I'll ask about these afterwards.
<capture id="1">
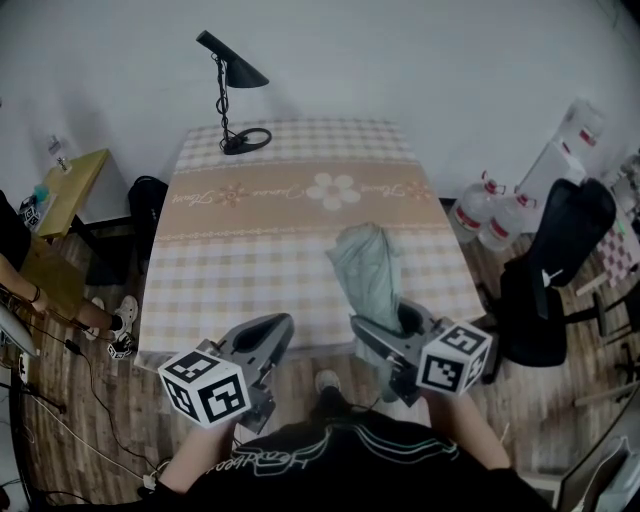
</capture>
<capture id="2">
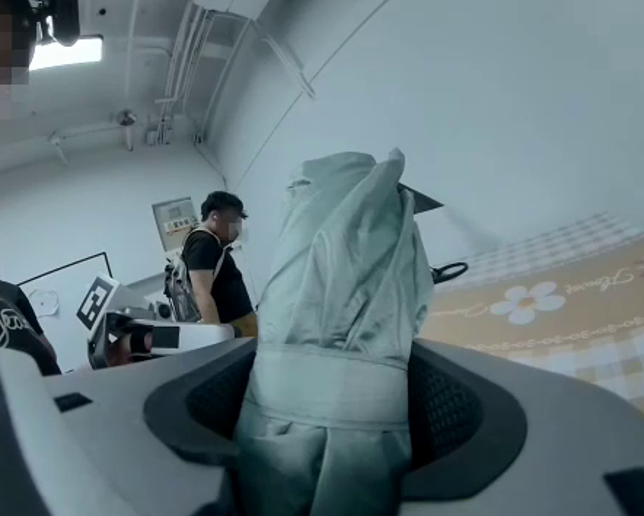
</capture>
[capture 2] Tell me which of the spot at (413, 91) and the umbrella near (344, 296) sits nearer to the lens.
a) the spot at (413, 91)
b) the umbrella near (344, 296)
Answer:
b
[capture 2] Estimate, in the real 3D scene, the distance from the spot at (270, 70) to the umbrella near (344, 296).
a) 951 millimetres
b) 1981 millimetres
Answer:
b
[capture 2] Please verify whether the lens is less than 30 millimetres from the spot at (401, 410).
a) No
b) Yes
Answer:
a
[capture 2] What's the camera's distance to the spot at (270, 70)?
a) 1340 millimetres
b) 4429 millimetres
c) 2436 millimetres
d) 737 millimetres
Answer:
a
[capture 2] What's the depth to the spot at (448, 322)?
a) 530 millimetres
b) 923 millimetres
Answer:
a
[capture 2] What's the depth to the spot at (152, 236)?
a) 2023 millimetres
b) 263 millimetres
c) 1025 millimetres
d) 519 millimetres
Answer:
a
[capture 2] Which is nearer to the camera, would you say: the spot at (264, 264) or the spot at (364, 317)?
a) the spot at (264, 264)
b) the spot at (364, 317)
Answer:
b
